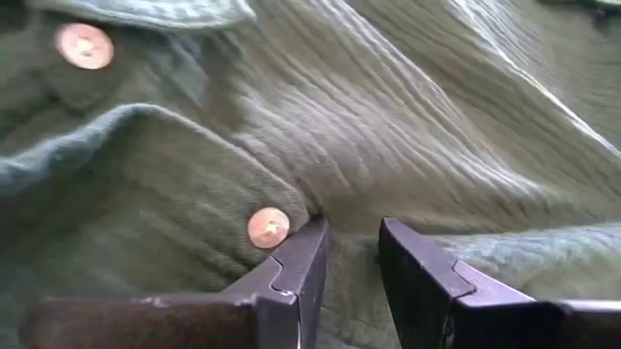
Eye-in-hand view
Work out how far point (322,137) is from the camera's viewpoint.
approx. 10.7cm
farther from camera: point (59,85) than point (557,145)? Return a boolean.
false
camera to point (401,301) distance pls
approx. 8.0cm
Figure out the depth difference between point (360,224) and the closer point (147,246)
approx. 2.3cm
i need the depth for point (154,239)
approx. 8.8cm
